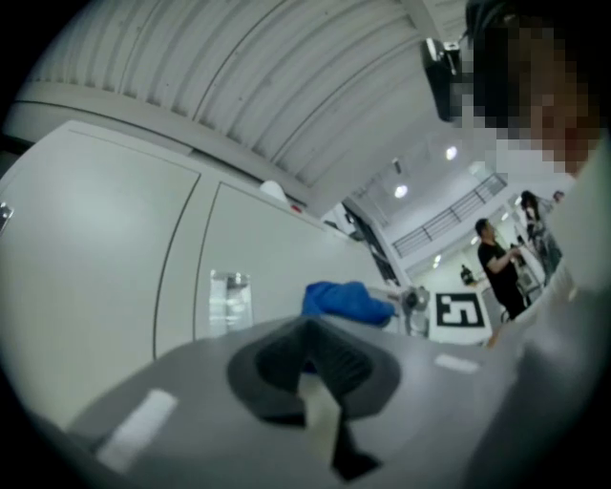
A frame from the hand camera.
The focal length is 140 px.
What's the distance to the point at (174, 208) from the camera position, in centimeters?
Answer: 12.7 centimeters
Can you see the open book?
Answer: Nope
